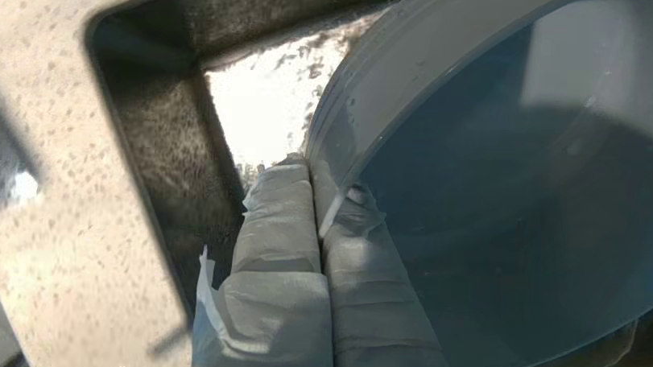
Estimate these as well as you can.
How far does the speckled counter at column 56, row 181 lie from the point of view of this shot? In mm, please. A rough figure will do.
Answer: About 259 mm
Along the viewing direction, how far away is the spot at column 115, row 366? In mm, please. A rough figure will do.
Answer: About 280 mm
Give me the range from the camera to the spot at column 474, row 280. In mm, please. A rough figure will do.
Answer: About 201 mm
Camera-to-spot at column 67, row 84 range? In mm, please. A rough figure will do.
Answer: About 251 mm
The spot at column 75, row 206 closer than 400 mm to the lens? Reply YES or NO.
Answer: YES
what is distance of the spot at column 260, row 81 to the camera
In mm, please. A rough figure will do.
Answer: About 463 mm
